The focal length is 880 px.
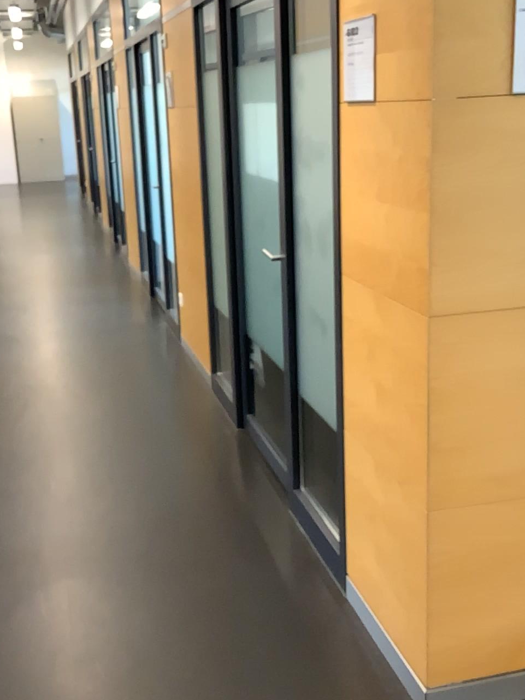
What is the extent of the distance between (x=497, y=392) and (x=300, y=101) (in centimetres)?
133

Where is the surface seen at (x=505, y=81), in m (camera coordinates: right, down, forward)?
(0.55, -0.61, 1.99)

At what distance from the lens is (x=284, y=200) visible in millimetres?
3096

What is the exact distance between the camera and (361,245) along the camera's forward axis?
7.65 ft

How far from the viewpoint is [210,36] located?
162 inches

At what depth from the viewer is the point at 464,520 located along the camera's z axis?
229cm

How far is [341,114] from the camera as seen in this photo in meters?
2.46

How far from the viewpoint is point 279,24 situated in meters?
3.02

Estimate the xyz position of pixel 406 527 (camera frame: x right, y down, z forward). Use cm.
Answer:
(37, 46, 233)

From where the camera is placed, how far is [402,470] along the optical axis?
7.58ft

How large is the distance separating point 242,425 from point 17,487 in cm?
119

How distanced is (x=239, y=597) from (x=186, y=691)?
50 centimetres

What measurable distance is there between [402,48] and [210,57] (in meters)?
2.31

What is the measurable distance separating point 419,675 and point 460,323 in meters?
0.97

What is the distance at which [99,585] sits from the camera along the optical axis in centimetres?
301

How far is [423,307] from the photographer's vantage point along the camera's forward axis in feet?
7.09

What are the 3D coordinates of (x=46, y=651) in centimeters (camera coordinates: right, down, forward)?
(-65, 91, 266)

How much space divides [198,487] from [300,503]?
46 centimetres
